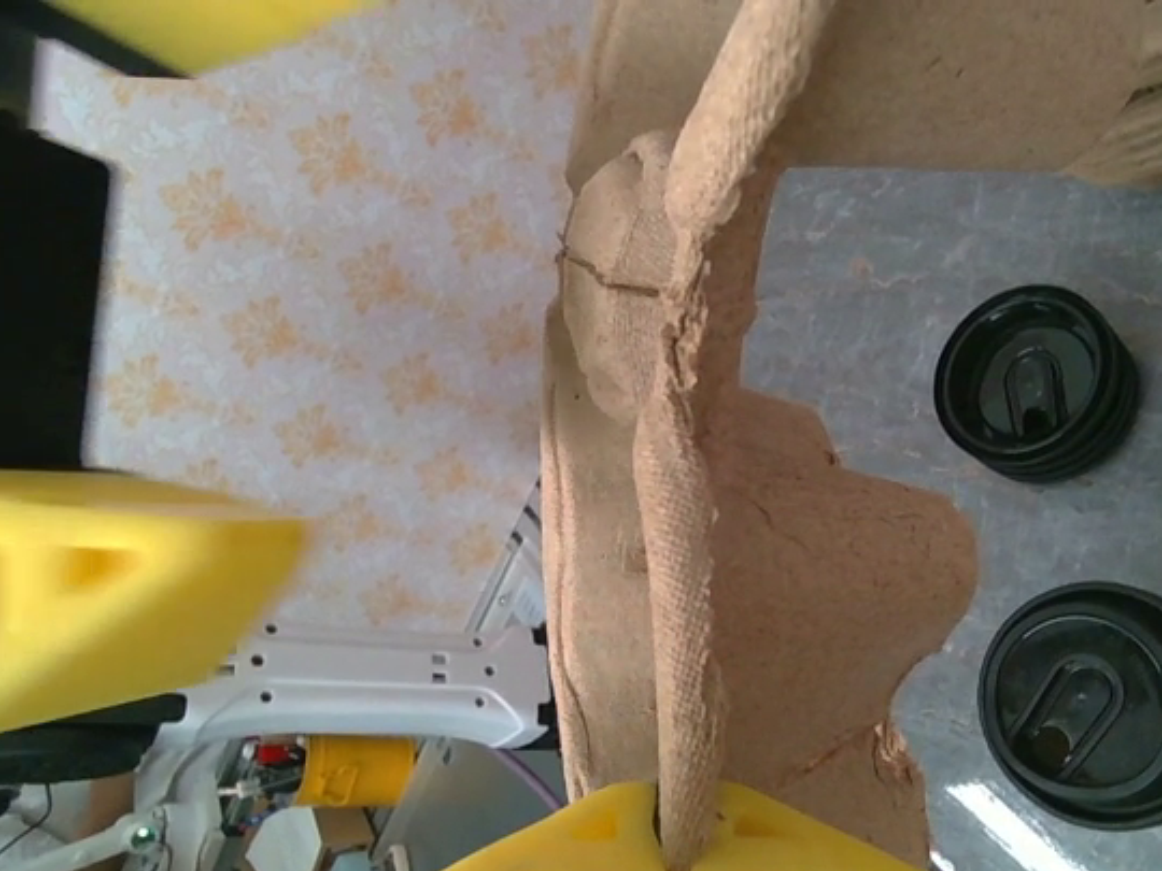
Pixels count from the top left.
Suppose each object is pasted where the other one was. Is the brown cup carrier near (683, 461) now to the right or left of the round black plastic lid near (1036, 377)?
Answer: right
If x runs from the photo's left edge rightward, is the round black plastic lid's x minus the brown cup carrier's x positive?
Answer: yes
